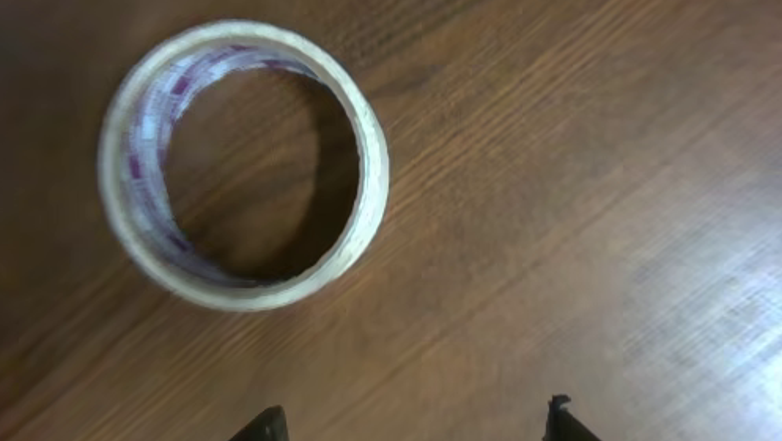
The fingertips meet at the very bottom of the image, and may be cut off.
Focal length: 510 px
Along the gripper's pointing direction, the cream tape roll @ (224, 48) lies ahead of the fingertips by 10.1 cm.
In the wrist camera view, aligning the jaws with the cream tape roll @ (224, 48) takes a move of 6.2 cm to the left and 6.1 cm up.
